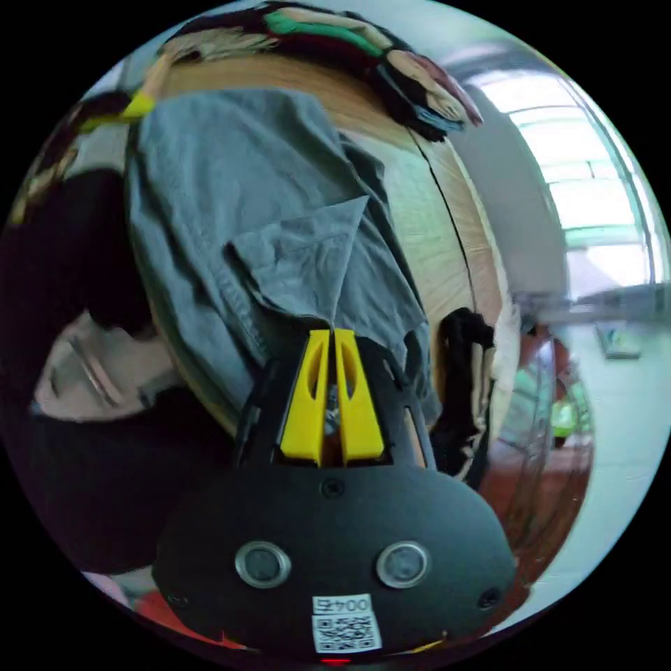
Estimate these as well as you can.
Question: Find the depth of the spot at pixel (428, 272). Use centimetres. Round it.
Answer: 42

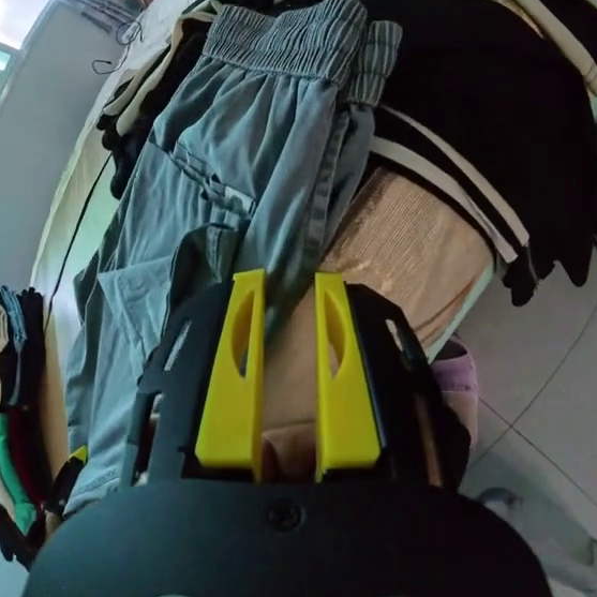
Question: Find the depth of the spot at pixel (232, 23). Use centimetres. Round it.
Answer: 23

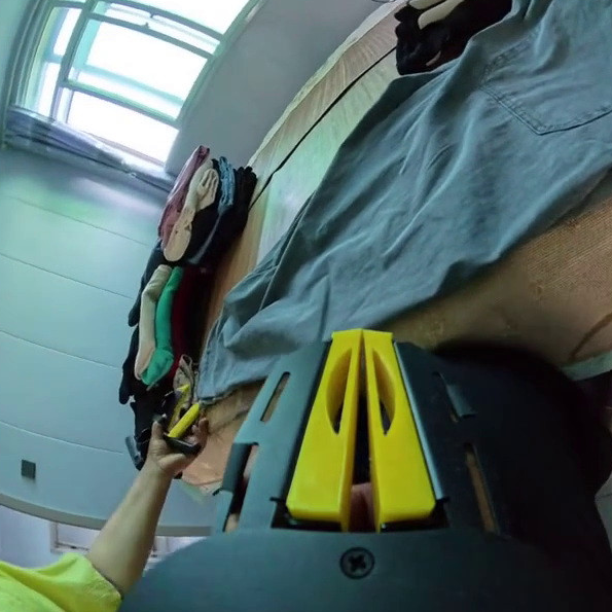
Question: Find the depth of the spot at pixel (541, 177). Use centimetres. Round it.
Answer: 15

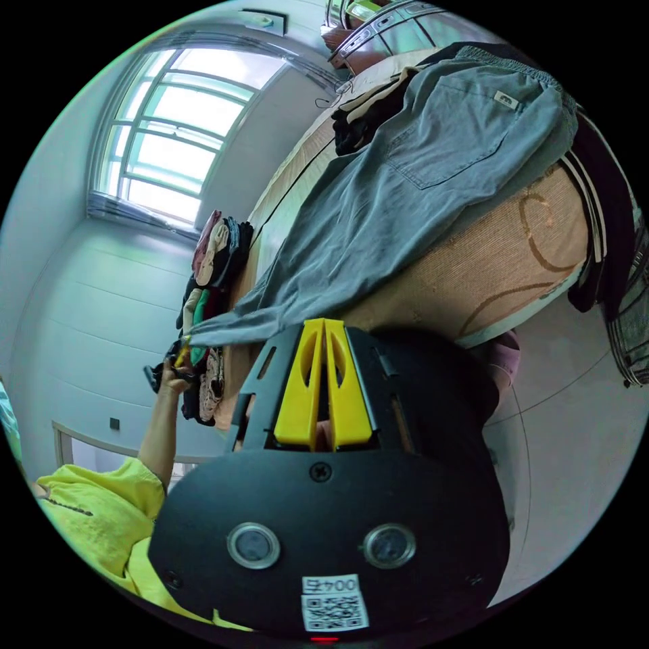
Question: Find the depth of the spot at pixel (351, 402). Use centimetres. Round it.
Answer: 7

